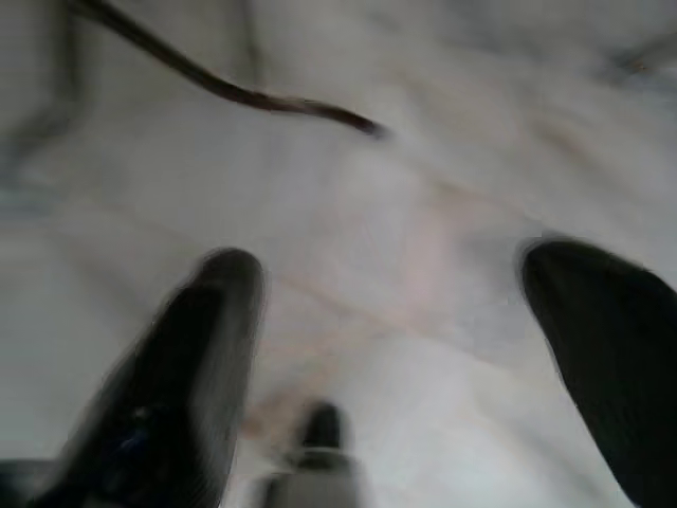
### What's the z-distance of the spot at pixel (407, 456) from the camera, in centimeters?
63.1

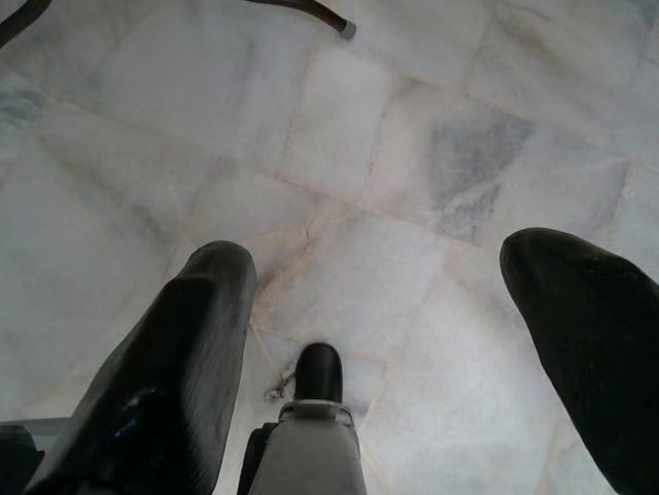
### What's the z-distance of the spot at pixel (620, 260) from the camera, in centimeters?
7.5

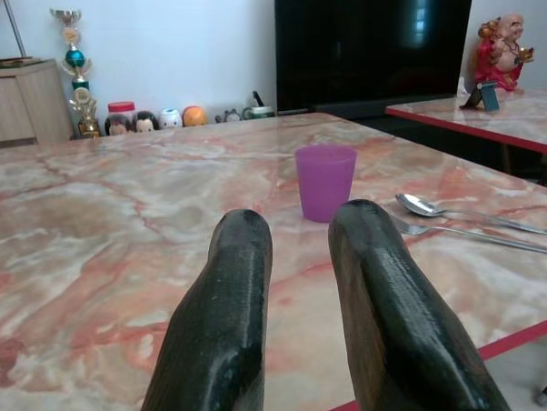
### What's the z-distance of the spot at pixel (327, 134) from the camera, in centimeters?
86.9

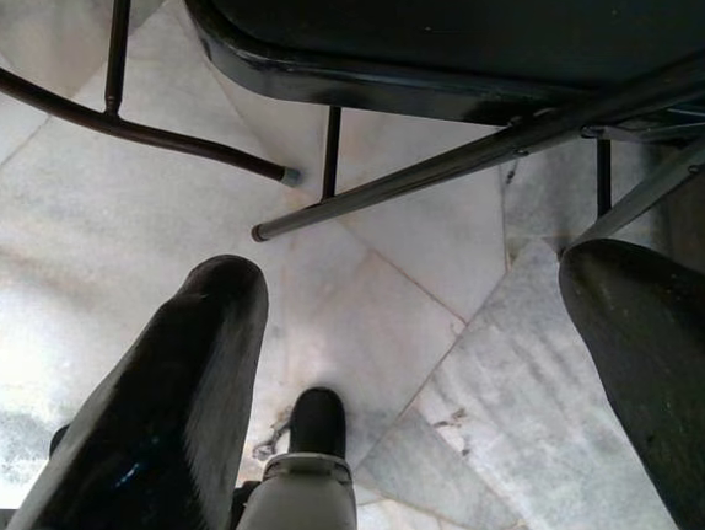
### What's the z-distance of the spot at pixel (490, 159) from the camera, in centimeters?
32.2

